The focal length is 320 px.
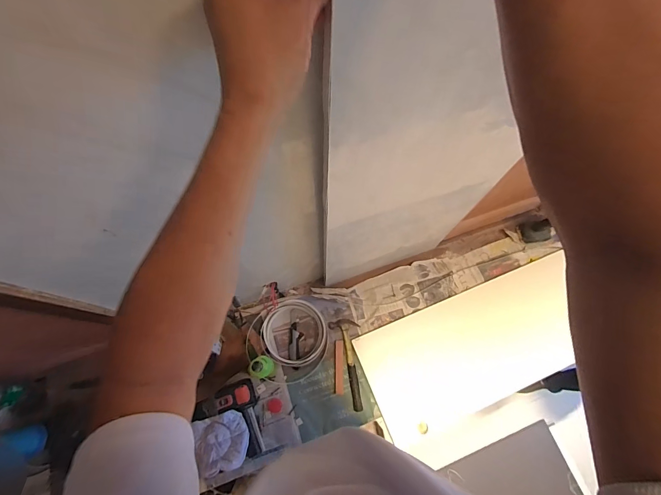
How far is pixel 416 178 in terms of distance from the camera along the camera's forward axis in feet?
3.587

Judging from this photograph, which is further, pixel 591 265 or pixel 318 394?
pixel 318 394

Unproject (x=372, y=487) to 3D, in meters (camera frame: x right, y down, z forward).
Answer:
(0.045, 0.255, 0.337)

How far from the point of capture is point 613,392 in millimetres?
158

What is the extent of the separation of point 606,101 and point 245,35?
20.6 centimetres

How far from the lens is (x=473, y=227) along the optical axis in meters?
1.034

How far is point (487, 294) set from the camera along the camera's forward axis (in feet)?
3.432

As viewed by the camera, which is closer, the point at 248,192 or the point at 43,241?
the point at 248,192

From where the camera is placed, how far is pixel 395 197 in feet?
3.678

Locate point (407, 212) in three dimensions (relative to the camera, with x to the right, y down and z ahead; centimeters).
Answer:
(28.2, -13.0, 116.6)

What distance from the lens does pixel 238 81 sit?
0.218 metres

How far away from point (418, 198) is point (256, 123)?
0.987m

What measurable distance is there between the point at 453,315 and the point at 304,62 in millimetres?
1008

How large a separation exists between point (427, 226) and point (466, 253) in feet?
0.567

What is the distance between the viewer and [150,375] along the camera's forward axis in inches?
9.82

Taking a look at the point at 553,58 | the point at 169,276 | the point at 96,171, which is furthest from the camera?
the point at 96,171

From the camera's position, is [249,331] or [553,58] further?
[249,331]

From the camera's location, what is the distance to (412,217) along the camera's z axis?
1177 millimetres

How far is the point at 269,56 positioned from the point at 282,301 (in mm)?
942

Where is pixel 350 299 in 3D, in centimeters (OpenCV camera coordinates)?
(7.0, 17.8, 109.1)

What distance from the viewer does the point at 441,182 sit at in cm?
109.9

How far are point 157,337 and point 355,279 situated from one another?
877 millimetres

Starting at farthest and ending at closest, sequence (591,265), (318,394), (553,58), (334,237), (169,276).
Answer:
1. (334,237)
2. (318,394)
3. (169,276)
4. (591,265)
5. (553,58)
